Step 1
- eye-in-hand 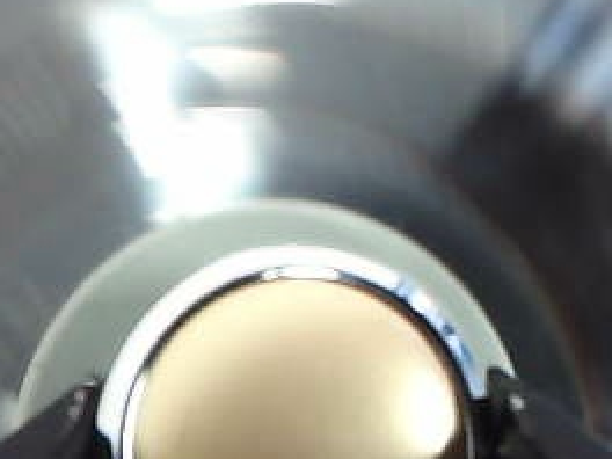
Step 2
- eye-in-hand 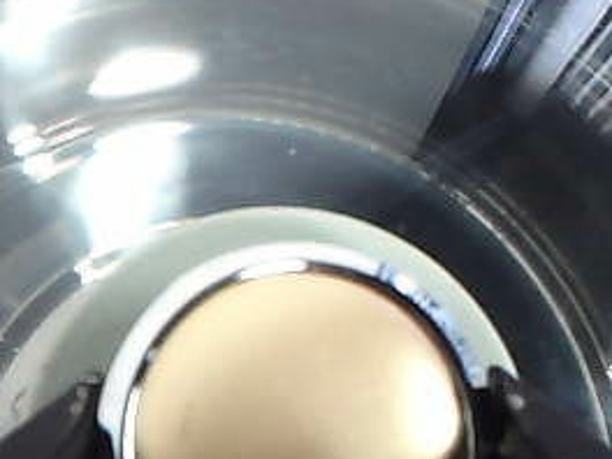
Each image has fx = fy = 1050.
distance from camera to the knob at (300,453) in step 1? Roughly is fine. 11 cm
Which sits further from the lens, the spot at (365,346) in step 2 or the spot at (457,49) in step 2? The spot at (457,49) in step 2
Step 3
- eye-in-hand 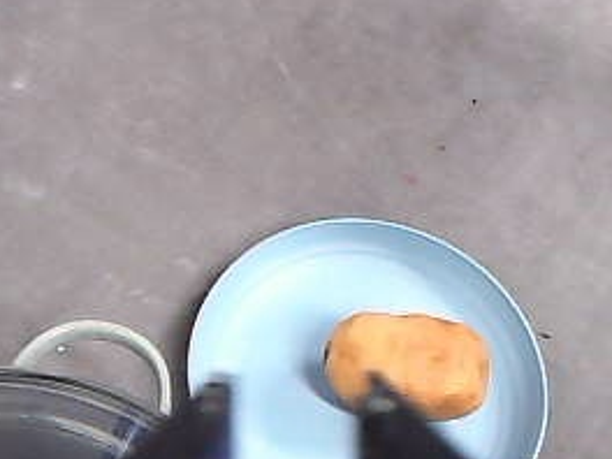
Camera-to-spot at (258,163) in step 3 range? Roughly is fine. 69 cm
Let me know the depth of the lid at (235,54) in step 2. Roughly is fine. 20 cm
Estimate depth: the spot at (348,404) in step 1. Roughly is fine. 11 cm
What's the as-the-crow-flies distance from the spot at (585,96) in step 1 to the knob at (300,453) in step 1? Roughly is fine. 10 cm
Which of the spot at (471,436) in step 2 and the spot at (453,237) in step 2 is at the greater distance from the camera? The spot at (453,237) in step 2
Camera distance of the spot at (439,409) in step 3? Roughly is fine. 56 cm
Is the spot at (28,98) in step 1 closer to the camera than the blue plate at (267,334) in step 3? Yes
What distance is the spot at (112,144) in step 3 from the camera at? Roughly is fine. 69 cm
